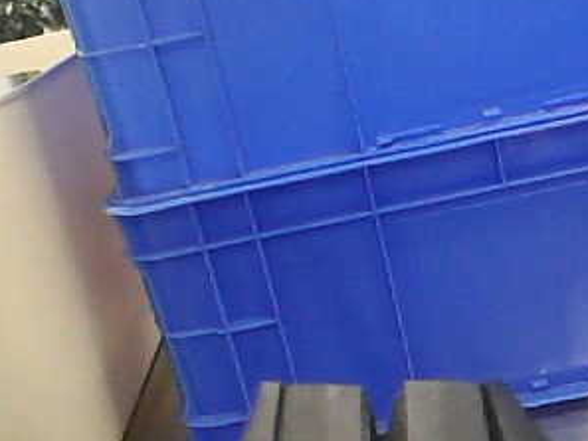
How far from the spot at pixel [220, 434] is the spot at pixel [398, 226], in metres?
0.157 meters
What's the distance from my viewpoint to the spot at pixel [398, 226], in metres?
0.510 meters
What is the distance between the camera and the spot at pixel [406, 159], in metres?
0.490 meters
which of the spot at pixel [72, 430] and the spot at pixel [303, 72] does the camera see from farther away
The spot at pixel [72, 430]
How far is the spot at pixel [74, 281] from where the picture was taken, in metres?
0.593 meters
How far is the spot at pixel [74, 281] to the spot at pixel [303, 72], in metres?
0.205 meters
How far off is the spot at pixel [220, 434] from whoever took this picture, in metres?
0.554 meters
